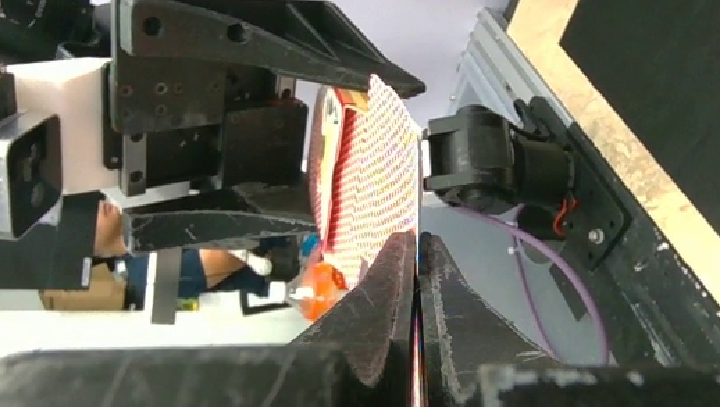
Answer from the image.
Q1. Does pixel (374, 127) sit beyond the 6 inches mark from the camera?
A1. yes

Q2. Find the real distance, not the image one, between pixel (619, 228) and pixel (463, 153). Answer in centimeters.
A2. I get 14.9 centimeters.

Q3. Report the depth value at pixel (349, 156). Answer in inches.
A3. Roughly 9.2 inches.

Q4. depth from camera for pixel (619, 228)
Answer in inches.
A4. 19.8 inches, roughly.

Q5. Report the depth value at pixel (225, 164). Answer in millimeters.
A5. The depth is 305 millimeters.

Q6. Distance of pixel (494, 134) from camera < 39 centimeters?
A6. no

